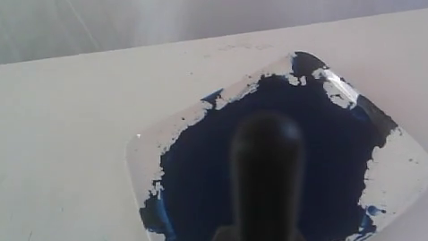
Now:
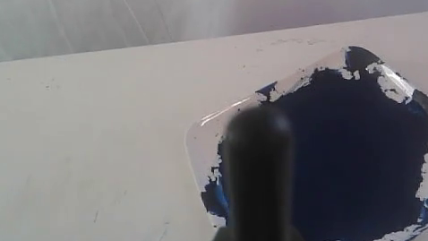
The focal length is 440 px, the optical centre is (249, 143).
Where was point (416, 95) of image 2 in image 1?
[360, 100]
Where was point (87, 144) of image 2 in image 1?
[24, 159]
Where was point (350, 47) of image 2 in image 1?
[296, 53]
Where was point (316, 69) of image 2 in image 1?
[263, 75]
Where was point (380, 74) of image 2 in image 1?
[326, 80]
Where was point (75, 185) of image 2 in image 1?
[9, 203]
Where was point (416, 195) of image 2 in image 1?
[358, 203]
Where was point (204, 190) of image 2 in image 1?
[143, 206]
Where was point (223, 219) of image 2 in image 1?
[162, 236]
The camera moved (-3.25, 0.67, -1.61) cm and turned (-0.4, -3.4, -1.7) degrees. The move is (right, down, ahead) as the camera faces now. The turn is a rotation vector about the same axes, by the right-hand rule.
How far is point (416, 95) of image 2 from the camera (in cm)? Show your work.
In image 1: (360, 100)
Lens distortion: small
With the camera's turn undone = (360, 100) rotated by (0.4, 3.4, 1.7) degrees = (390, 100)
Shift in x = 390 - 416 = -26 px
Pixels from centre = 390 - 249 = 141 px
Depth = (focal length * move right - pixels from centre * move ahead) / shift = (440 * (-3.25) - 141 * (-1.61)) / (-26) = (-1430 - (-227.01)) / (-26) = -1202.99 / (-26) = 46.3 cm
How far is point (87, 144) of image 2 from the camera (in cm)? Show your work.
In image 1: (24, 159)
Lens distortion: small
With the camera's turn undone = (24, 159) rotated by (0.4, 3.4, 1.7) degrees = (56, 149)
Shift in x = 56 - 87 = -31 px
Pixels from centre = 56 - 249 = -193 px
Depth = (focal length * move right - pixels from centre * move ahead) / shift = (440 * (-3.25) - (-193) * (-1.61)) / (-31) = (-1430 - 310.73) / (-31) = -1740.73 / (-31) = 56.2 cm
